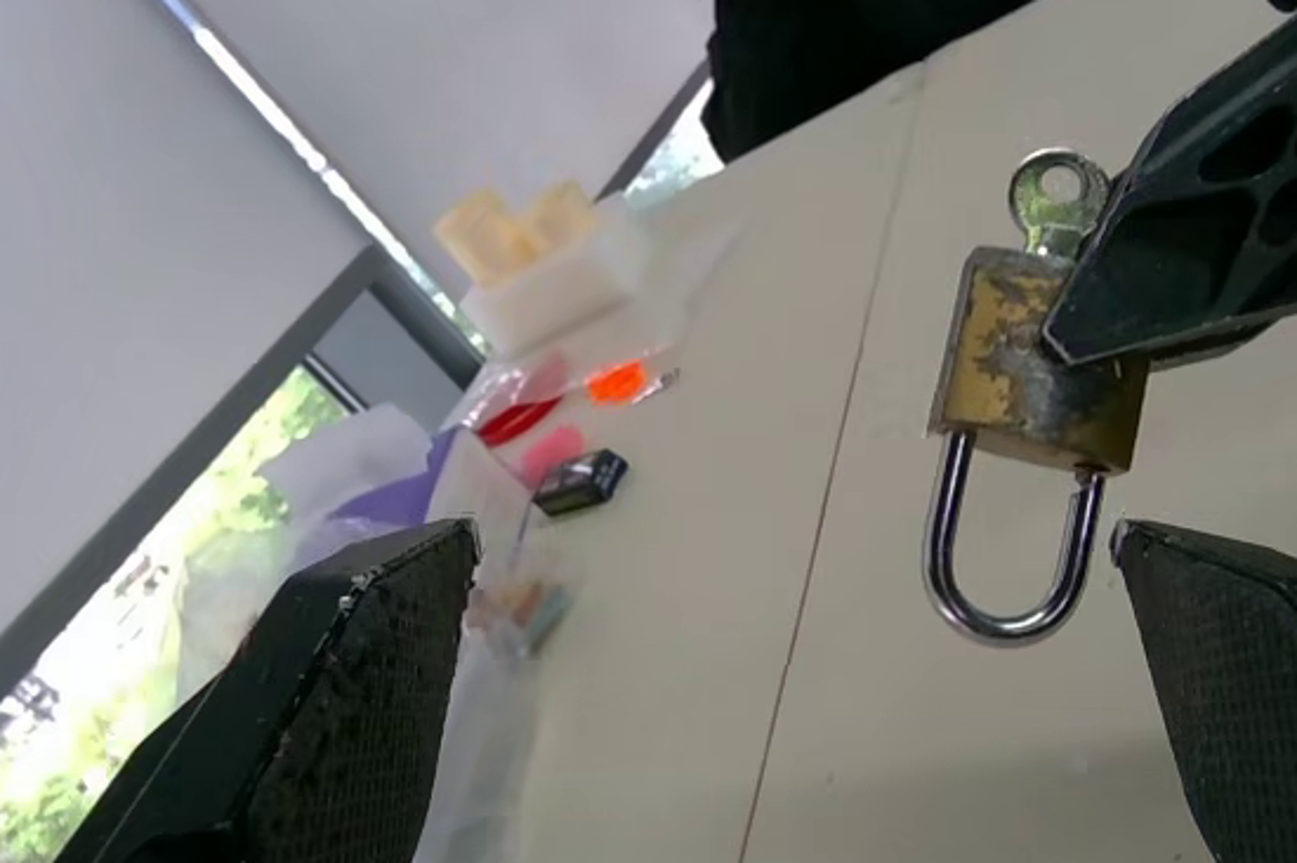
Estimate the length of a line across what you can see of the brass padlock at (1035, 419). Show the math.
Actual span ≈ 5.9 cm
Edge pixels: (984, 639), (1094, 166)
Span in the image = √((1094 − 984)² + (639 − 166)²) = 486 px
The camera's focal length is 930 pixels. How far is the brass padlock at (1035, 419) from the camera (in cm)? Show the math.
Depth = focal length × actual span ÷ span in the image = 930 × 5.9 ÷ 486 = 11.3 cm
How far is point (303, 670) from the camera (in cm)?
6.5
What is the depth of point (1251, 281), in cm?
10.0
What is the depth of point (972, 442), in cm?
11.2
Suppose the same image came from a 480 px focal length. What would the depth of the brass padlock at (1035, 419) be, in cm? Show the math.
Depth = focal length × actual span ÷ span in the image = 480 × 5.9 ÷ 486 = 5.8 cm
